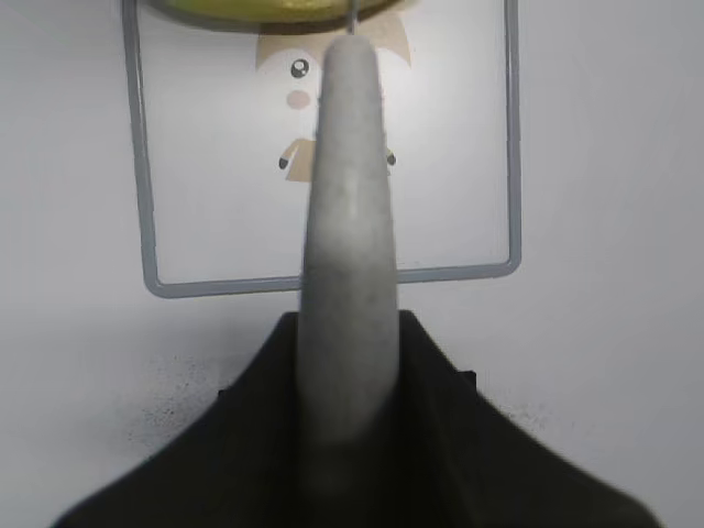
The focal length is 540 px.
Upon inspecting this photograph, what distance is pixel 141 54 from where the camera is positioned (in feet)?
0.981

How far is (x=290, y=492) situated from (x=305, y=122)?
0.248 meters

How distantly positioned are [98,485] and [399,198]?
249 mm

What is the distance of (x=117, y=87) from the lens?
302mm

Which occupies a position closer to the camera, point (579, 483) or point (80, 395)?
point (579, 483)

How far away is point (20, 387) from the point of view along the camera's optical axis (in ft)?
1.035

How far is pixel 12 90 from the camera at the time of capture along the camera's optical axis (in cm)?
29.7

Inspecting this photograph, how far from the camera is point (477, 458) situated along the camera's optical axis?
0.068 metres

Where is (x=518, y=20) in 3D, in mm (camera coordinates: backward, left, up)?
(-313, -95, 129)

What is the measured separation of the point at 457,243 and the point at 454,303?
0.037 m

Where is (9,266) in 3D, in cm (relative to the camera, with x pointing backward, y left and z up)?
(-30.8, 19.5, -1.3)

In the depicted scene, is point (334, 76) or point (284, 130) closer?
point (334, 76)

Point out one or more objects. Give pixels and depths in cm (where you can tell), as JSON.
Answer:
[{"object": "handle", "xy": [347, 220], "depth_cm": 9.3}, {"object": "banana", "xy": [274, 10]}]

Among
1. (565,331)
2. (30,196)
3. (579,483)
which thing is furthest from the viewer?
(565,331)

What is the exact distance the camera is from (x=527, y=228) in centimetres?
32.9

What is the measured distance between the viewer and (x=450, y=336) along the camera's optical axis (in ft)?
1.095

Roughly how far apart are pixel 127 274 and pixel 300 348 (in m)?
0.252

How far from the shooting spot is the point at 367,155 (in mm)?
100
